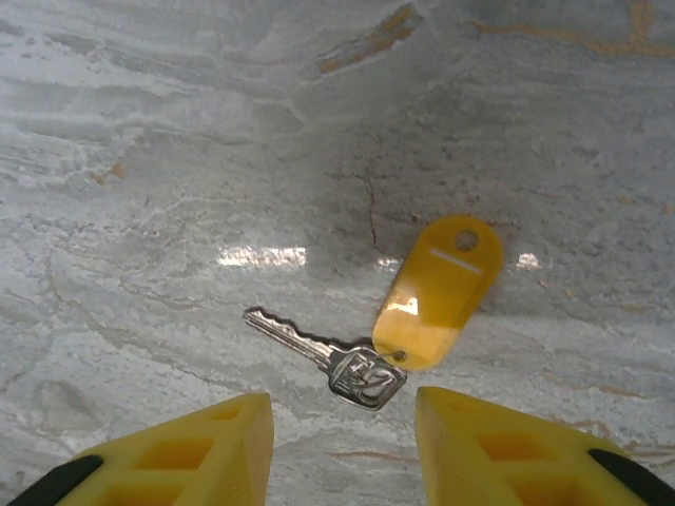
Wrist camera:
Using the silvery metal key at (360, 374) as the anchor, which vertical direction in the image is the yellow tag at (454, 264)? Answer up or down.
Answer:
up
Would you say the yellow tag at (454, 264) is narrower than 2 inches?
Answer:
yes
